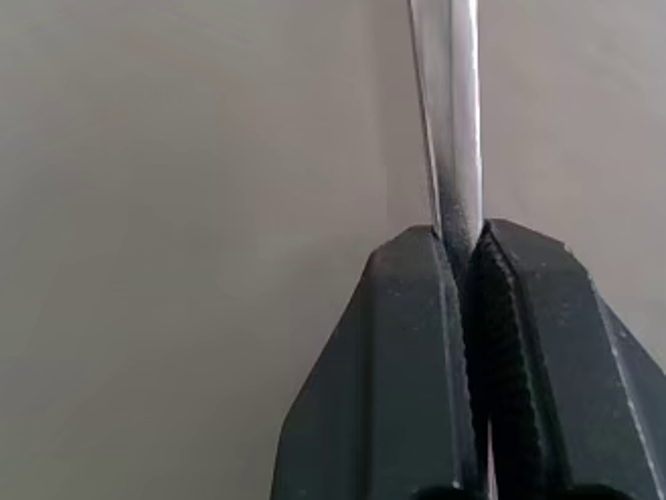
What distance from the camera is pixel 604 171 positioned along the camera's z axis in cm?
11.2

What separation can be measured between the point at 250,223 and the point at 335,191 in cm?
1.2

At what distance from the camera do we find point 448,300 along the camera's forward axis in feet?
0.244

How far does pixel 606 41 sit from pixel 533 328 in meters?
0.068

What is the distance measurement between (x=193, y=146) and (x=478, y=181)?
0.127 feet

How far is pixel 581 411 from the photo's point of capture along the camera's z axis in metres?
0.064

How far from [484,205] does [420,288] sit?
37 mm

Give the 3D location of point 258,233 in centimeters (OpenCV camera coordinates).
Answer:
(-0.9, -0.2, 10.5)

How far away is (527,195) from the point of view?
0.357 ft

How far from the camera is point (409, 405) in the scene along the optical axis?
0.065 metres

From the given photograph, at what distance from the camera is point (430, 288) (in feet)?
0.248

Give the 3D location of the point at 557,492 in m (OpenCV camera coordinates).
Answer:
(0.017, 0.018, 0.060)

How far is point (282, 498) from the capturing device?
0.064 metres

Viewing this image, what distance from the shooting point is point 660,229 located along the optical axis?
10.9 cm

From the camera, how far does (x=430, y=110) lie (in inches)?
4.37

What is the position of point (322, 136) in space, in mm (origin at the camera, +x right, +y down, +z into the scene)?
(-1, -15, 110)
